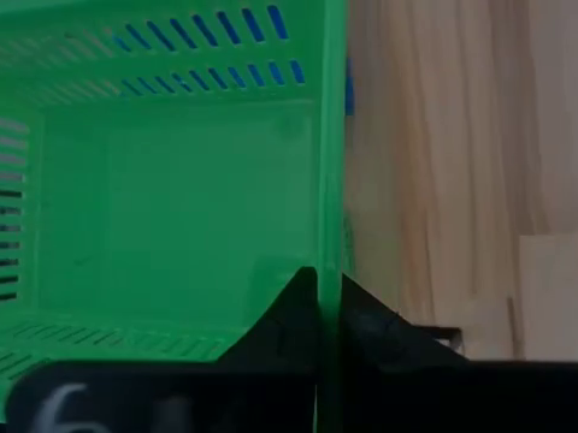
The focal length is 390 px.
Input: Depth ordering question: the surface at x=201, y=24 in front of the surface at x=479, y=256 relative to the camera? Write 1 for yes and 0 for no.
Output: 1
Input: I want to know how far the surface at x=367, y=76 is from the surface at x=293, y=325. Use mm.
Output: 344mm
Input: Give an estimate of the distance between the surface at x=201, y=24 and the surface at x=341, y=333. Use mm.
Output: 133mm
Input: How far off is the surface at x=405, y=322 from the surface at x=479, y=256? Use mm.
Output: 279mm
